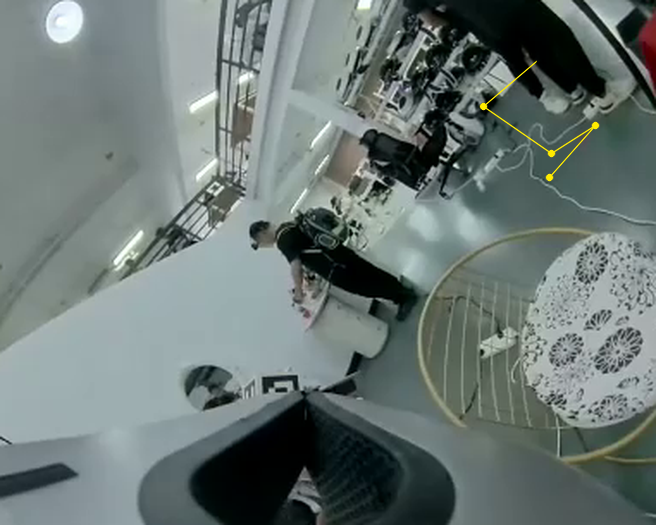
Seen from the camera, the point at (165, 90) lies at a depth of 11.8 ft.
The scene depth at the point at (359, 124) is 10.6 ft.
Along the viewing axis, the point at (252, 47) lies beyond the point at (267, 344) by 1.7 ft.
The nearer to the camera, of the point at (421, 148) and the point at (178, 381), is the point at (178, 381).
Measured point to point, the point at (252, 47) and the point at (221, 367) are 13.5 ft apart.
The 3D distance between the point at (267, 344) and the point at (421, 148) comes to 9.0 ft.
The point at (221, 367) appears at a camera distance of 7.3 ft.
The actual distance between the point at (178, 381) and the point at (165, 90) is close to 15.3 ft.
